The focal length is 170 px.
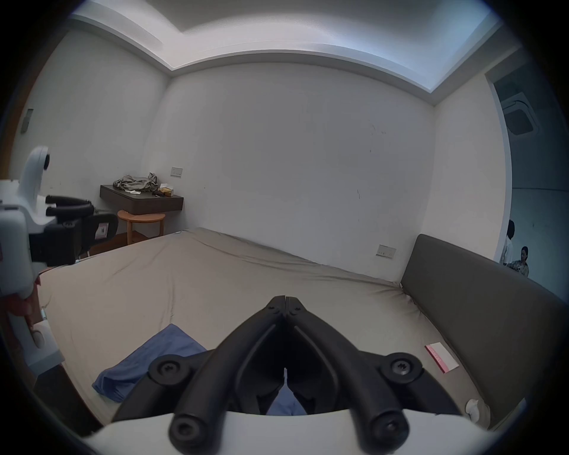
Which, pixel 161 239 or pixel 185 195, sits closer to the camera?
pixel 161 239

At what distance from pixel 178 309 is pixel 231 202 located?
1.10 meters

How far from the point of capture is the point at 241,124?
52.70 inches

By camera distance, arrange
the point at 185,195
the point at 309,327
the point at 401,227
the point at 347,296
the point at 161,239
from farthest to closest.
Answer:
the point at 185,195, the point at 401,227, the point at 161,239, the point at 347,296, the point at 309,327

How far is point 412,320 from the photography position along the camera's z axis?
73.1 centimetres

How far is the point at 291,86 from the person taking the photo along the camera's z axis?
1.20 m

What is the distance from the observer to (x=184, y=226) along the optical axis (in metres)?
1.60

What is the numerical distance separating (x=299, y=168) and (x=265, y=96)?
80.6 centimetres

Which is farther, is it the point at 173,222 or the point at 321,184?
the point at 173,222

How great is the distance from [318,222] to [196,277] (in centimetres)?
98.3

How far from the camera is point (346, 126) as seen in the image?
119.3cm

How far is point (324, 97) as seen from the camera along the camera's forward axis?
117.6cm

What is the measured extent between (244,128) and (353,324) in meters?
1.67

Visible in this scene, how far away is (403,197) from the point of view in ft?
3.94

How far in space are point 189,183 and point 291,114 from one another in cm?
119.7

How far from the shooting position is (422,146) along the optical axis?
1084mm

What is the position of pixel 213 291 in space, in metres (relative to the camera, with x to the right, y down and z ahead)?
(-0.326, 0.290, 0.698)

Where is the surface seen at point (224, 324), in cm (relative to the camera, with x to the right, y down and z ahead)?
(-21.8, 35.1, 52.5)

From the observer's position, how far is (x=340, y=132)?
3.979ft

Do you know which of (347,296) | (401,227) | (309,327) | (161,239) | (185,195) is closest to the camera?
(309,327)

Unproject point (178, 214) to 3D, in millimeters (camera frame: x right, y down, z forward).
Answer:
(-1134, -152, 1592)

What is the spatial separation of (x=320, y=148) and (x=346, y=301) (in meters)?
1.14

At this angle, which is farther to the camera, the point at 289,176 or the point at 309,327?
the point at 289,176
